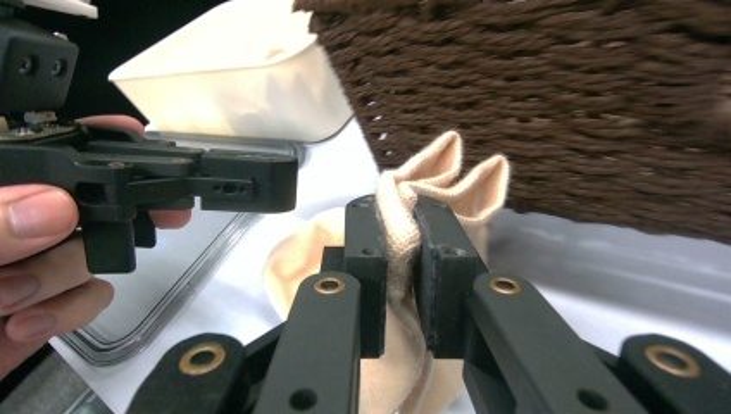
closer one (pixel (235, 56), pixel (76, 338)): Pixel (76, 338)
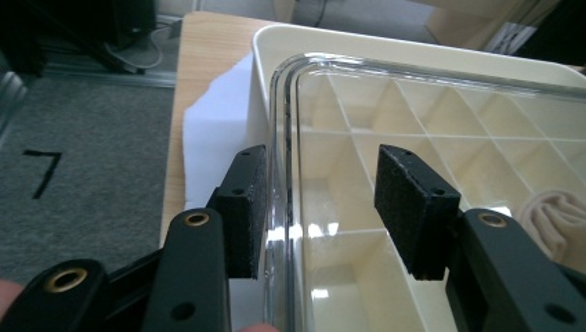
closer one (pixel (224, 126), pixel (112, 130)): Pixel (224, 126)
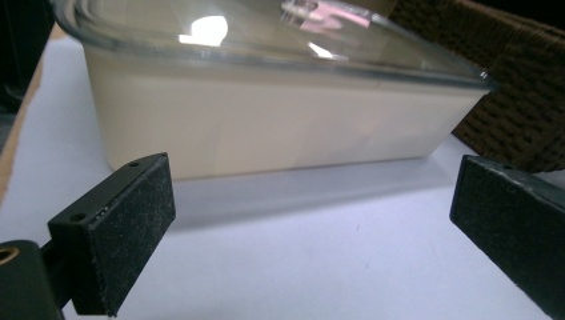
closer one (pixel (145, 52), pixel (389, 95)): Pixel (145, 52)
